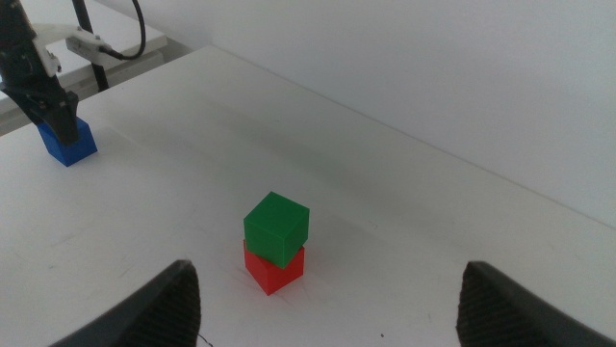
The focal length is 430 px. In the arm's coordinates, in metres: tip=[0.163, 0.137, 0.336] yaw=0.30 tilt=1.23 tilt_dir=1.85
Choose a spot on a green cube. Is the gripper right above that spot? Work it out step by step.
Green cube: pixel (276, 226)
Spot straight below the gripper: below the image
Gap right in the image ~ -0.025 m
Gap up in the image ~ 0.235 m
Image right, in the arm's axes = (cos(yaw), sin(yaw)) = (cos(0.30), sin(0.30)) = (0.955, 0.296)
Image up, in the arm's axes = (-sin(yaw), cos(yaw)) = (-0.296, 0.955)
Move = gap right * image right + gap up * image up = -0.025 * (0.955, 0.296) + 0.235 * (-0.296, 0.955) = (-0.093, 0.217) m
Goal = tip + move = (0.163, 0.137) + (-0.093, 0.217) = (0.070, 0.354) m
Distance to move = sqrt((-0.093)**2 + 0.217**2) = 0.236 m
Lined up (within 0.02 m)? 0.236 >= 0.02, so no
